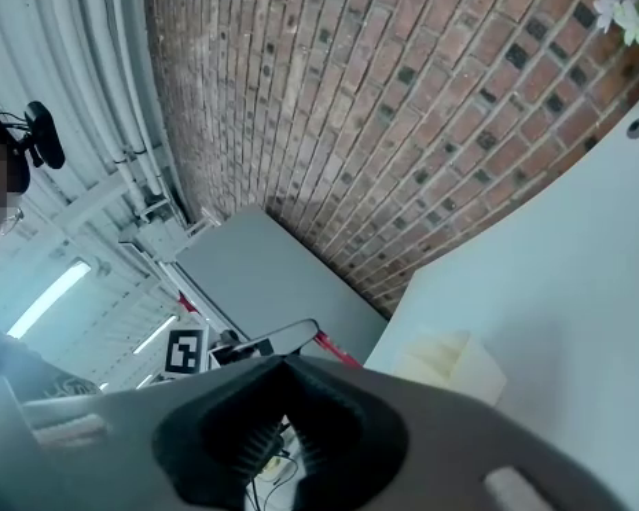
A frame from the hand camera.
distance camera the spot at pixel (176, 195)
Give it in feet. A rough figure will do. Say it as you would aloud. six feet
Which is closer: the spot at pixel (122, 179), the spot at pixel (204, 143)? the spot at pixel (204, 143)
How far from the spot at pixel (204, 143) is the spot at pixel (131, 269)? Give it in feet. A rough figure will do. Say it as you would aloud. eight feet
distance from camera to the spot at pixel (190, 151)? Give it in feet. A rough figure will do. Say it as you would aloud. four feet
